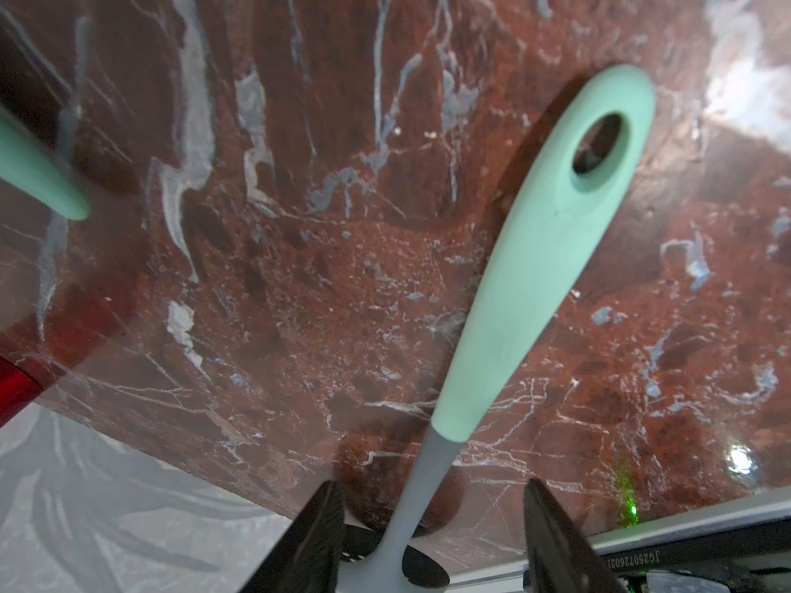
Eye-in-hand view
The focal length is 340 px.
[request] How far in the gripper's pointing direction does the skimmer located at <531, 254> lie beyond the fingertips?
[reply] 1.4 cm
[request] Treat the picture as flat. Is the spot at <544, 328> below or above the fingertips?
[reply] above
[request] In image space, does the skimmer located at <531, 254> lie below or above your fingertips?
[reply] above
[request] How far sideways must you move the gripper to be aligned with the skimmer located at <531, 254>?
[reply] right 2.2 cm
